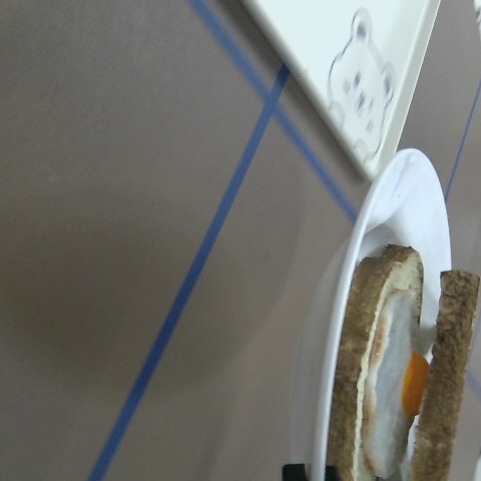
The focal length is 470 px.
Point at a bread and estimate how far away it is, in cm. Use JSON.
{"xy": [456, 382], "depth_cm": 22.8}
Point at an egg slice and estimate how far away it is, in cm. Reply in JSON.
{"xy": [381, 382], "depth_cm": 22.4}
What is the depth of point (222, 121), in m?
0.301
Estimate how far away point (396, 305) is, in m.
0.228
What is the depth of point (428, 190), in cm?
32.0
